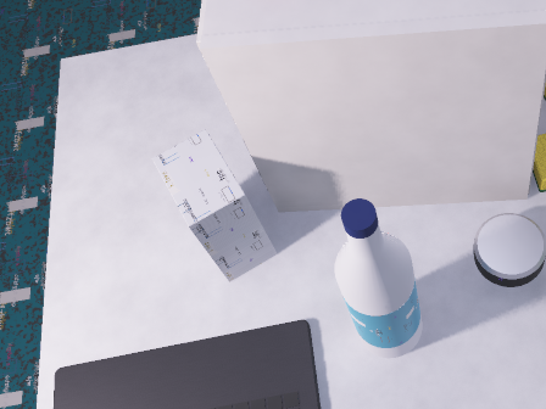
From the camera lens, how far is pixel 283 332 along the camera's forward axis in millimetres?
926

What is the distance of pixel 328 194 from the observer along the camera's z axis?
3.157ft

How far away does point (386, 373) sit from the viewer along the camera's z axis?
34.98 inches

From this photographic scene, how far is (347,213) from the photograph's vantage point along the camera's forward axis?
0.654m

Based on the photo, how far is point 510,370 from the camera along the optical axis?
0.857m

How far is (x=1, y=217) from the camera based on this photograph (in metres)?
2.267

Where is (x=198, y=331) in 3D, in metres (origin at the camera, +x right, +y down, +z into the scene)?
(-0.089, 0.154, 0.965)

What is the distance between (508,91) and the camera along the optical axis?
2.450 ft

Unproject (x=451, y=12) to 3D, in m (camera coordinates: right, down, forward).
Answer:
(0.160, -0.173, 0.681)

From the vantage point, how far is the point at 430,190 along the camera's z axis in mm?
939

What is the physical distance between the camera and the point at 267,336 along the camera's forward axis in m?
0.929
